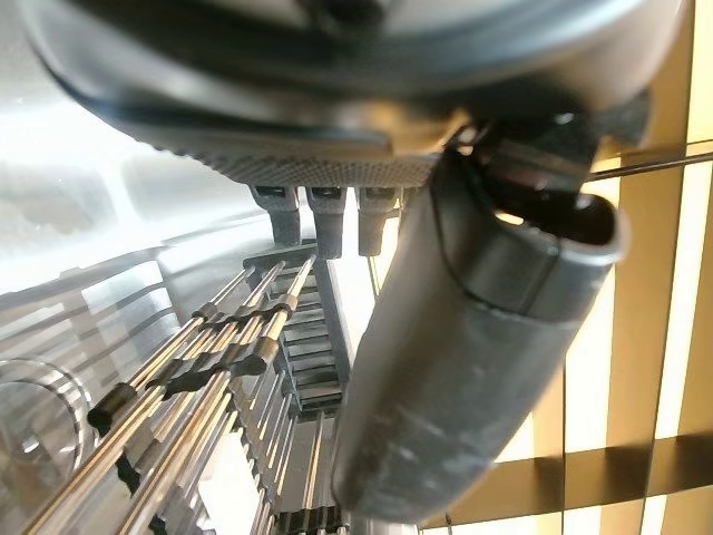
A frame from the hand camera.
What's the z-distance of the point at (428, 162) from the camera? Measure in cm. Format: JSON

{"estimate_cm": 6.4}

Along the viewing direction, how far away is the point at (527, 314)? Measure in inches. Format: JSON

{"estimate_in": 1.8}

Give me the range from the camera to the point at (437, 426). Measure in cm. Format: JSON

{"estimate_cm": 5.8}

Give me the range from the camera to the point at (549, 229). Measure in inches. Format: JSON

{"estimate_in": 2.1}

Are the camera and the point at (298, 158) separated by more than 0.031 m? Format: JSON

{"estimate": true}

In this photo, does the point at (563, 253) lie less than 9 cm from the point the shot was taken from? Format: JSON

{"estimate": true}

